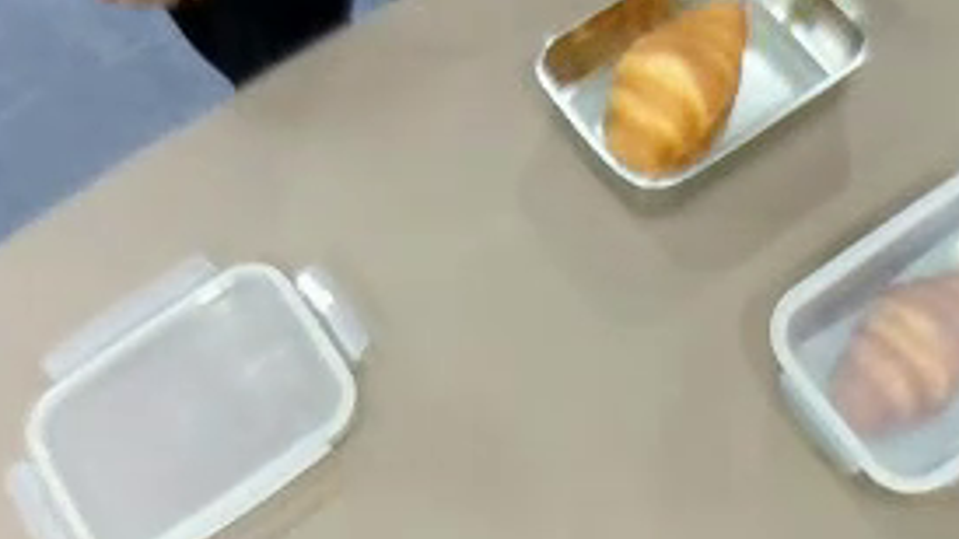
**Question:** Can you tell how far the croissant at 677,85 is from the camera?
**Answer:** 29.0 inches.

**Question:** What's the minimum gripper opening that fits around the croissant at 677,85?
**Answer:** 2.9 inches.

